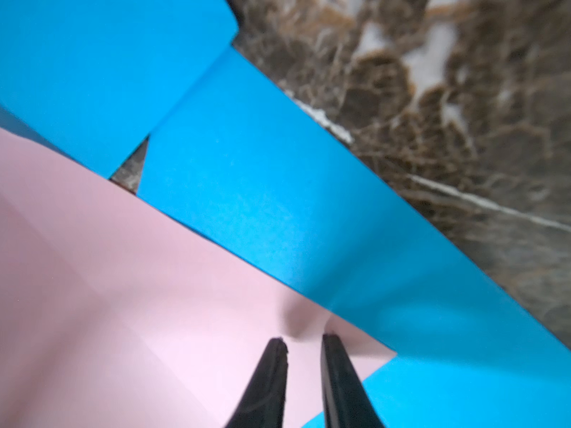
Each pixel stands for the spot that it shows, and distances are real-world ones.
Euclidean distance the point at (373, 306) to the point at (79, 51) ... 10.9 cm.
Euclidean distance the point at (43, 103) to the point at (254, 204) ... 7.3 cm.
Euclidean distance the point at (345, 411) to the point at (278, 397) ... 2.0 cm.
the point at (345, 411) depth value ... 6.2 cm.
